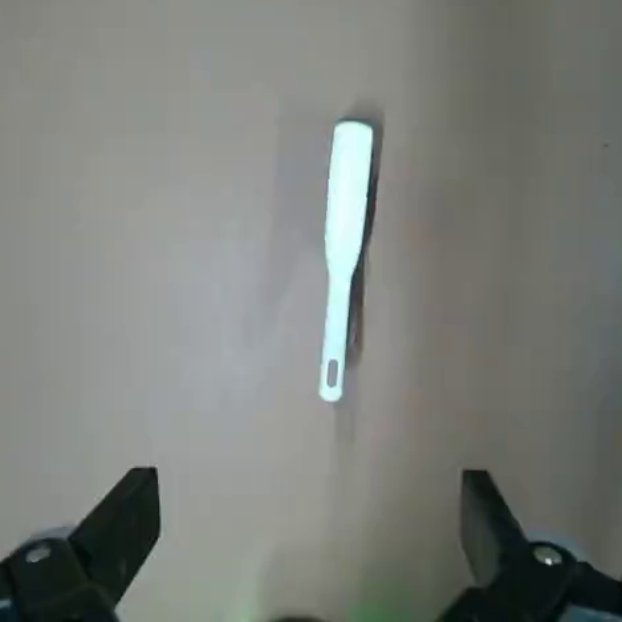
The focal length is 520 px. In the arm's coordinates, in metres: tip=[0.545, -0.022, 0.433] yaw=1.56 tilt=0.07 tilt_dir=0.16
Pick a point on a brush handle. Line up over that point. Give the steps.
Brush handle: pixel (333, 357)
Spot straight below the gripper: (334, 288)
Offset right in the image ~ -0.001 m
Offset up in the image ~ -0.068 m
Image right, in the arm's axes = (cos(yaw), sin(yaw)) = (cos(1.56), sin(1.56)) = (0.011, 1.000)
Image up, in the arm's axes = (-sin(yaw), cos(yaw)) = (-1.000, 0.011)
Move = offset right * image right + offset up * image up = -0.001 * (0.011, 1.000) + (-0.068) * (-1.000, 0.011) = (0.068, -0.002) m
New position = tip + move = (0.545, -0.022) + (0.068, -0.002) = (0.613, -0.024) m
Length of the move = sqrt(0.068**2 + (-0.002)**2) = 0.068 m
Lined up before moving (within 0.02 m)? 0.068 >= 0.02, so no
